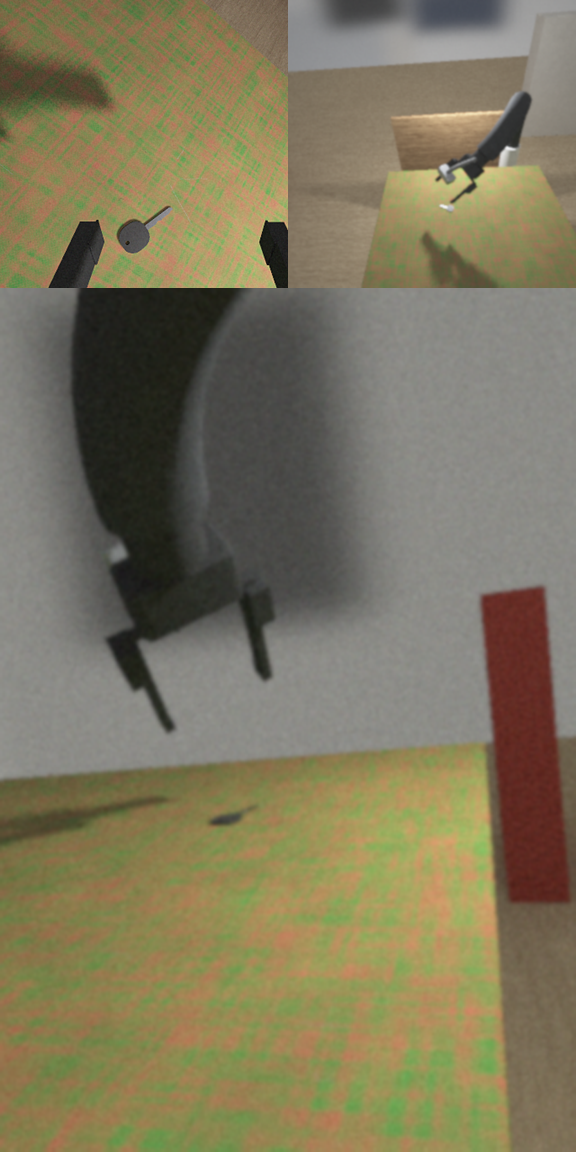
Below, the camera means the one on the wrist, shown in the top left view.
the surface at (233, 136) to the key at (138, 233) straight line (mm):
158
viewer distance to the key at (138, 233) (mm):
224
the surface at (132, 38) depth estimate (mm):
272
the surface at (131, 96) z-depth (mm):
256
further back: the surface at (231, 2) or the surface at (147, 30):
surface at (231, 2)
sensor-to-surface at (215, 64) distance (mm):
286
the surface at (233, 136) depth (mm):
269
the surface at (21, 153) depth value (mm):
226
